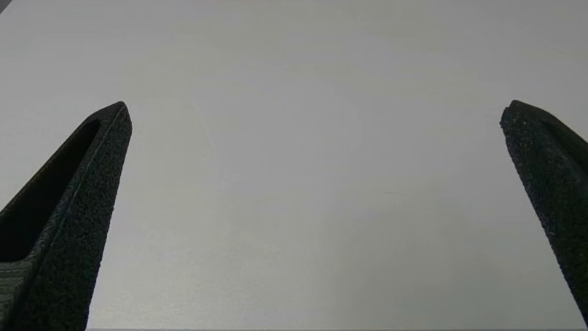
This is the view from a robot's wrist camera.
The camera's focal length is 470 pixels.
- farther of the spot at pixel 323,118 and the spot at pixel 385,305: The spot at pixel 323,118
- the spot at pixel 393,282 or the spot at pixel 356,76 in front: The spot at pixel 393,282
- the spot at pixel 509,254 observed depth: 0.237m
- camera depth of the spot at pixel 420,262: 0.236m
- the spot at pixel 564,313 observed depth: 0.217m
